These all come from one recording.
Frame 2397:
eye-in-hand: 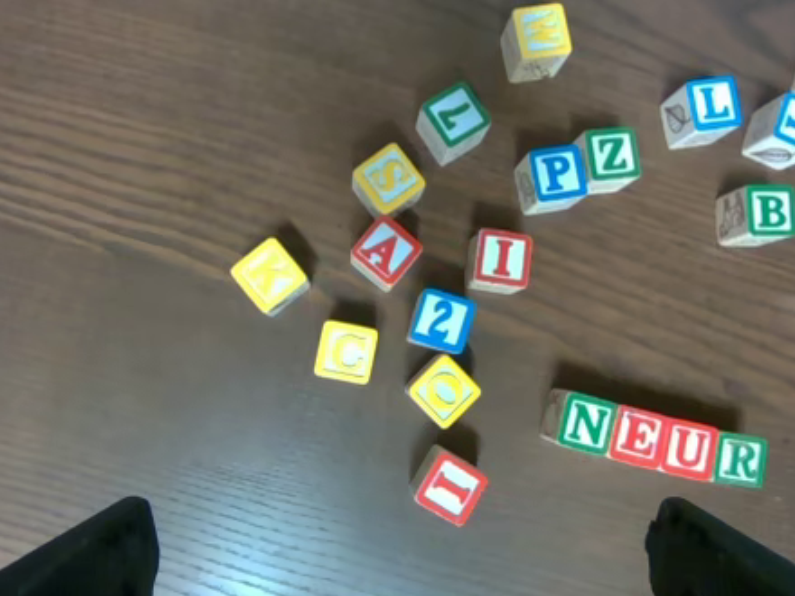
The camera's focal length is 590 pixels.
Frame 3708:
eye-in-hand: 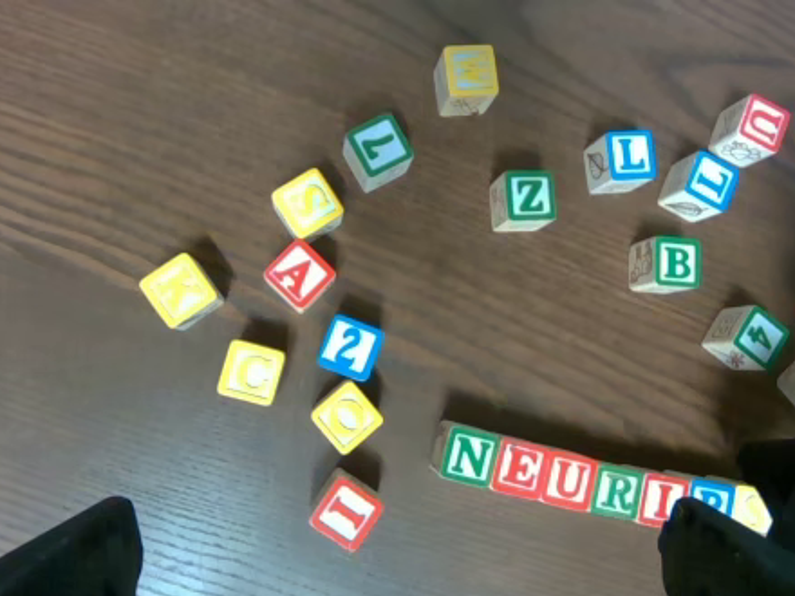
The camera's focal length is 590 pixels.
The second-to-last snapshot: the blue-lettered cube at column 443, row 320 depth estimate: 0.318 m
